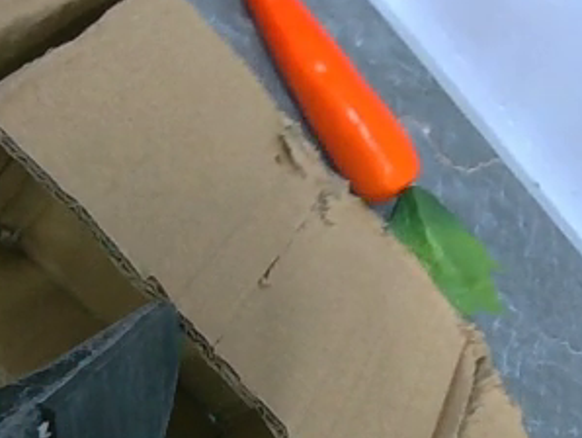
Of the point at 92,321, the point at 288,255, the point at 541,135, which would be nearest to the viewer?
the point at 288,255

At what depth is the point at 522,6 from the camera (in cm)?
49.7

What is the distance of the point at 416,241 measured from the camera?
1.410 ft

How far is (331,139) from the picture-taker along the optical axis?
435 millimetres

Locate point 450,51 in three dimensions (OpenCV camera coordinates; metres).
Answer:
(0.115, -0.121, 0.543)

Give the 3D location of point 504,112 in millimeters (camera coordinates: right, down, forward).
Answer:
(160, -80, 557)

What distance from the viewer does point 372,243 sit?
214 millimetres

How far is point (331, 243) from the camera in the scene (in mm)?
208

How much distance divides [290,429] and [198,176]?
65 mm

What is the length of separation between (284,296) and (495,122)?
1.321 ft

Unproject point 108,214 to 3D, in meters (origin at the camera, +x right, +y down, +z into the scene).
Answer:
(-0.039, -0.001, 0.176)

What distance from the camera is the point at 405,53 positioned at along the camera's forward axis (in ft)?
1.710

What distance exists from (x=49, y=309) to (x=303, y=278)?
5.70 inches

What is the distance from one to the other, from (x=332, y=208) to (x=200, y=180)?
38 millimetres

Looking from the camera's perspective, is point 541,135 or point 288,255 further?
point 541,135

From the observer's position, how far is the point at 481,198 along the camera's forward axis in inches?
20.57

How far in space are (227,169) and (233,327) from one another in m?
0.040

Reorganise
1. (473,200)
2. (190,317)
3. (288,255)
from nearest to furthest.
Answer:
1. (190,317)
2. (288,255)
3. (473,200)

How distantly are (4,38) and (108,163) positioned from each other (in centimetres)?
3.4

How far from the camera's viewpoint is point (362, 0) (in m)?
0.511

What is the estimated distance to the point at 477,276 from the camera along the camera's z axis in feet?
1.411

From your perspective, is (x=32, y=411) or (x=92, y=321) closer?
(x=32, y=411)
